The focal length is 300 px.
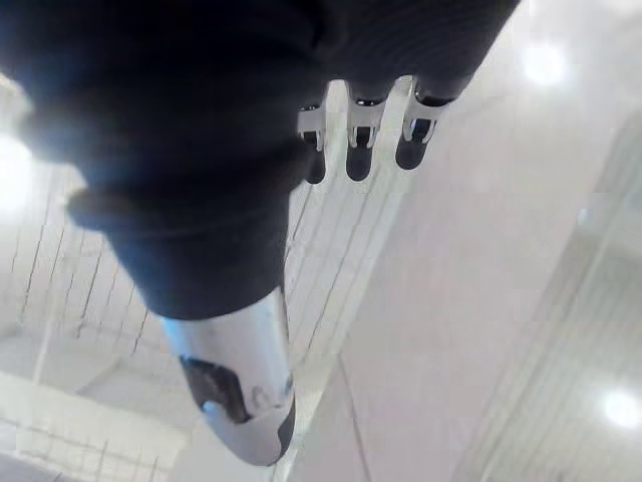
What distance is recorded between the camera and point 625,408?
374mm

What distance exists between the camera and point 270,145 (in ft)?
0.169

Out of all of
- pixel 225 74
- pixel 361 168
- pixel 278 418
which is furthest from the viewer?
pixel 361 168

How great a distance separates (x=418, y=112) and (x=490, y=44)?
0.056 metres

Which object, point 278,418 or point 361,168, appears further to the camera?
point 361,168

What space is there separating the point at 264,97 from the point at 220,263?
3.2 centimetres

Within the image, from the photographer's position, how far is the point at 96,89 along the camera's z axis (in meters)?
0.041

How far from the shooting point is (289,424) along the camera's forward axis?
0.321 feet

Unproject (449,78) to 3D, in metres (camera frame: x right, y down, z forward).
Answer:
(0.035, -0.044, 0.076)

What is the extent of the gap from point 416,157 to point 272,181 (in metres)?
0.162

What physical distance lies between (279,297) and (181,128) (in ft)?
0.149

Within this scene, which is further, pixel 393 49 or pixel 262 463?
pixel 262 463

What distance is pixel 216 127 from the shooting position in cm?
4.6

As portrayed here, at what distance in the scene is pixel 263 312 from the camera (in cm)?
7.3

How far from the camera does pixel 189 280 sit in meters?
0.062

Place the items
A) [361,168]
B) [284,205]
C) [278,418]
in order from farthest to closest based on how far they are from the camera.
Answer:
1. [361,168]
2. [278,418]
3. [284,205]

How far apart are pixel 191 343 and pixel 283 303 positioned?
0.091 ft

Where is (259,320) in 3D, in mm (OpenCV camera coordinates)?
(-13, 16, 73)

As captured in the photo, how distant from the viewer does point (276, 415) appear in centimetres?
8.8

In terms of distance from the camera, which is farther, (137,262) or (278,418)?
(278,418)

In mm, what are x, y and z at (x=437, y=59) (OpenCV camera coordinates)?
(27, -42, 65)

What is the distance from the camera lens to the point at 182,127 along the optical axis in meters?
0.044
